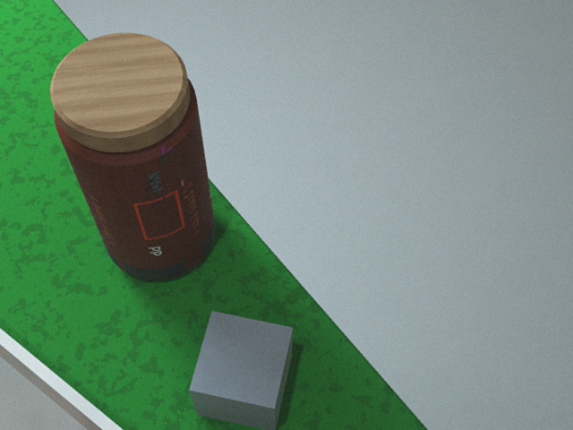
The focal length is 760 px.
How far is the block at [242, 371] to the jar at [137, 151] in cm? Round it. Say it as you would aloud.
Thirteen centimetres
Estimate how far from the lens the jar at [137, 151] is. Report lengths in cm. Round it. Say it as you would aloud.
Thirty-five centimetres
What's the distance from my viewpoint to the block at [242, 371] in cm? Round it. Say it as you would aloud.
Thirty-nine centimetres
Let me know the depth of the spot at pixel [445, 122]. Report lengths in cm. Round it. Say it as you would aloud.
One hundred thirty-nine centimetres
